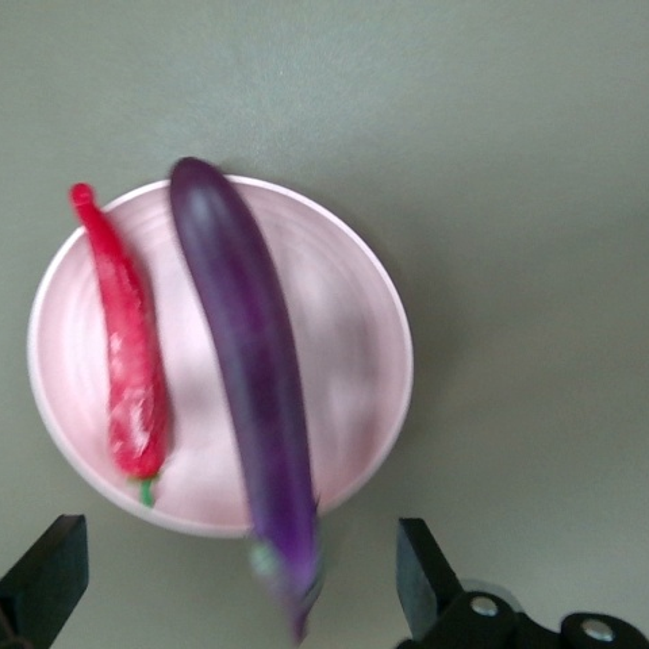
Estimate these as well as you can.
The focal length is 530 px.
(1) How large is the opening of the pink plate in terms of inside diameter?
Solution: approximately 18.8 cm
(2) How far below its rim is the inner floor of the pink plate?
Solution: approximately 2.3 cm
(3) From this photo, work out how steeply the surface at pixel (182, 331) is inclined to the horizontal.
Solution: approximately 3 deg
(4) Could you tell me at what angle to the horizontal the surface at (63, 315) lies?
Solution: approximately 31 deg
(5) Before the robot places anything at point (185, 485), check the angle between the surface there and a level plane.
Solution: approximately 26 deg
